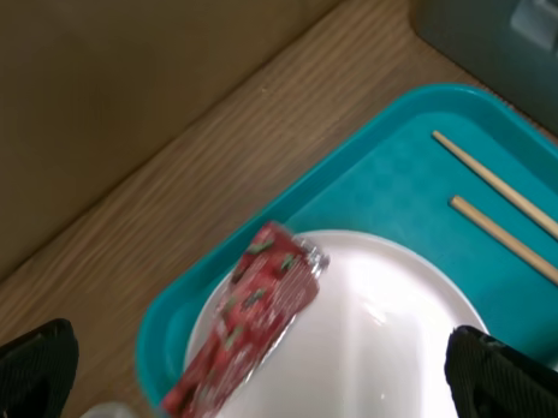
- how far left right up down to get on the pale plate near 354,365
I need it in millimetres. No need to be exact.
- 58 mm right and 129 mm down
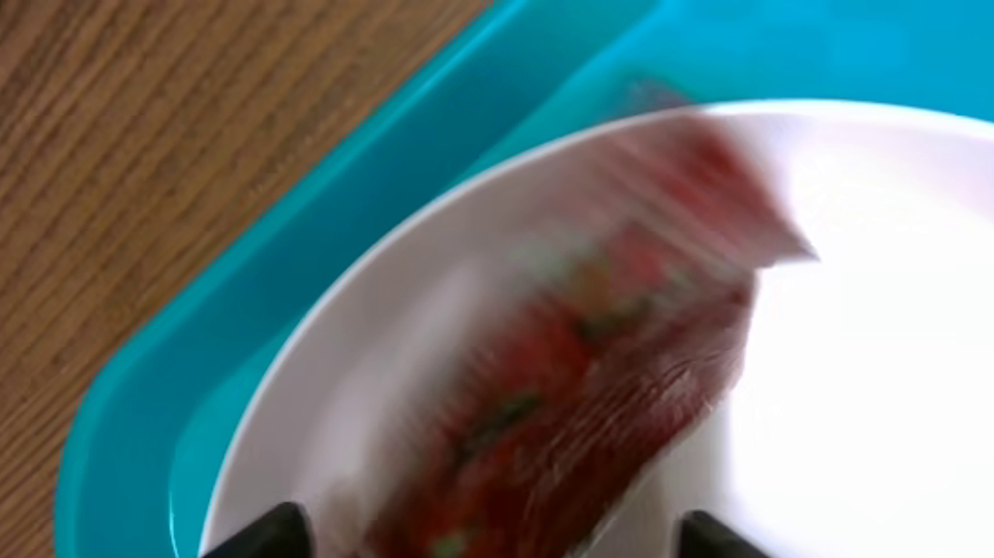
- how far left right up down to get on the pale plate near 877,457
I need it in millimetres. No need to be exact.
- 67 mm right and 7 mm up
